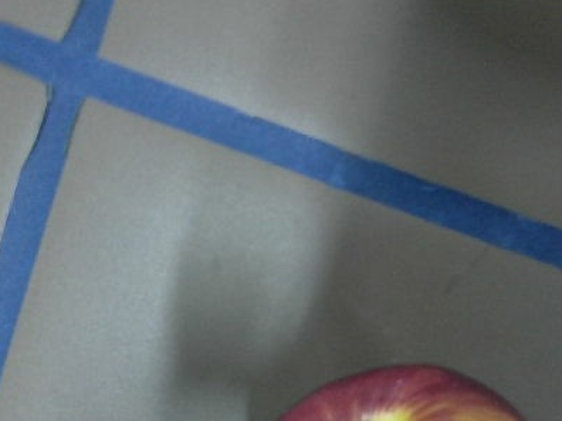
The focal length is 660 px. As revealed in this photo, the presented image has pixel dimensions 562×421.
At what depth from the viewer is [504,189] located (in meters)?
0.164

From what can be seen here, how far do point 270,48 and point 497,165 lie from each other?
63 mm

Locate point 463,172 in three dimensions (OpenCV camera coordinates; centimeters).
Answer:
(4.6, -1.0, 16.4)

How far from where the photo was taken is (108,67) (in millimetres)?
167

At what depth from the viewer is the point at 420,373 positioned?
15.5 centimetres

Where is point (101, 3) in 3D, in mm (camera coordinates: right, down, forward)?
(-42, -49, 165)

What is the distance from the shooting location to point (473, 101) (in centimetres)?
16.2

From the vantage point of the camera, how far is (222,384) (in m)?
0.173

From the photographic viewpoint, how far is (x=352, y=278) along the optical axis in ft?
0.553

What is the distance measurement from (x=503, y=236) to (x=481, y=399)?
4.5 cm

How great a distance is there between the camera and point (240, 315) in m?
0.171

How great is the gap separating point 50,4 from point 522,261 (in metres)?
0.132

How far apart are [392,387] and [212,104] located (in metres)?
0.082

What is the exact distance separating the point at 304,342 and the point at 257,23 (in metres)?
0.081

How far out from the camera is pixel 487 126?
0.163m

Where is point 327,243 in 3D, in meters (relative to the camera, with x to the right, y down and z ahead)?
(0.012, 0.008, 0.168)

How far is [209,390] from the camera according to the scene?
0.570 ft

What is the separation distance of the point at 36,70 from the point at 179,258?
57mm
